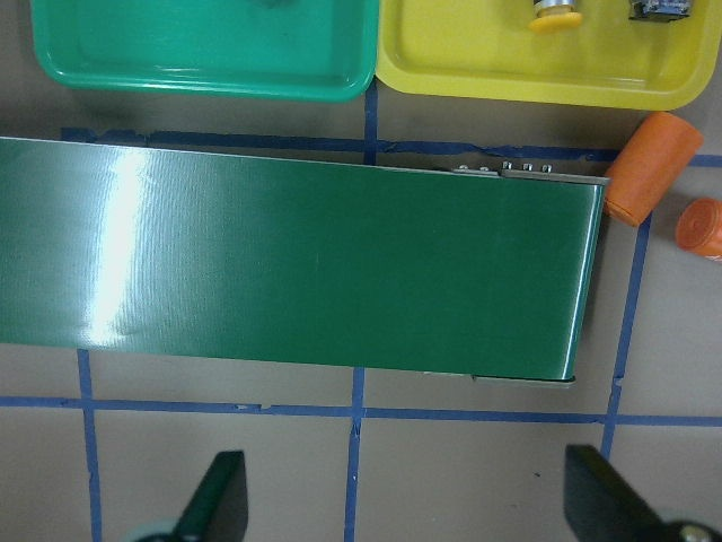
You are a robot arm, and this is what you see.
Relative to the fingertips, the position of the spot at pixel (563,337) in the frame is higher.
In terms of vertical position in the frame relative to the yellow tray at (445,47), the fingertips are further down.
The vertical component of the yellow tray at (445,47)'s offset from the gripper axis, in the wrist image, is 0.202m up.
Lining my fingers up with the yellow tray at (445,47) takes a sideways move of 0.051m right.
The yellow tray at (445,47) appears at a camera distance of 0.407m.
